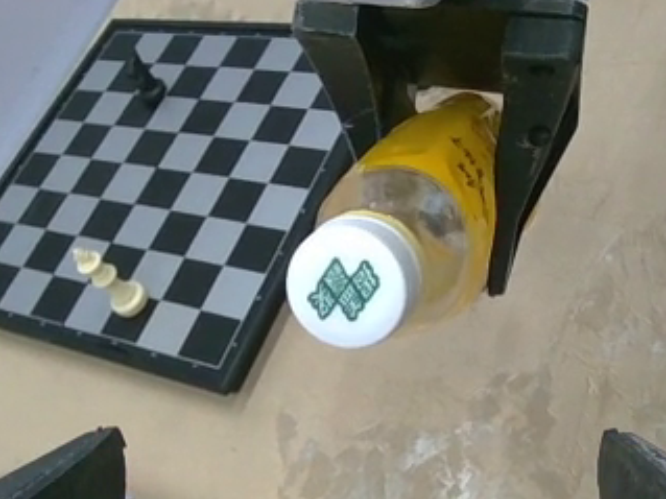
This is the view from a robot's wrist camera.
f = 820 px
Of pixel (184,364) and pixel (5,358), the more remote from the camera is pixel (5,358).
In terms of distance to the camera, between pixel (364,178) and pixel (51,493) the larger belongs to pixel (364,178).
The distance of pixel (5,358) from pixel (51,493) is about 54.9cm.
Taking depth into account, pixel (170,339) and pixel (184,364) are 2.5cm apart.
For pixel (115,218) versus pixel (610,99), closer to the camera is pixel (610,99).
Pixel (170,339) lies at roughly 54.7cm from the camera.
